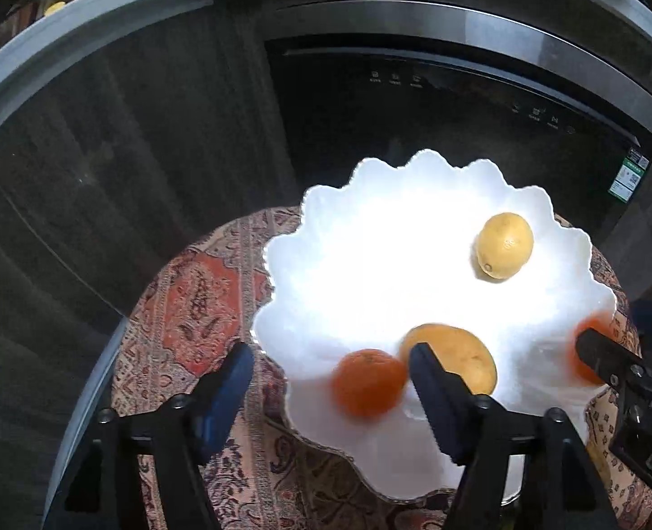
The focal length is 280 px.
I'd like the distance from the camera to the yellow mango at column 464, row 352.
=> 16.2 cm
Give the 3D distance separating pixel column 238, row 361 and the blurred orange at column 367, row 381.
=> 9.1 cm
From where the camera stands, is pixel column 238, row 361 or the white scalloped plate at column 379, row 239 closer?
=> pixel column 238, row 361
Which is the far one, pixel column 353, row 342 or the patterned cloth at column 199, row 311?
=> the patterned cloth at column 199, row 311
how far away is the lemon at column 504, row 244 from the camera in this shot
=> 19.3 cm
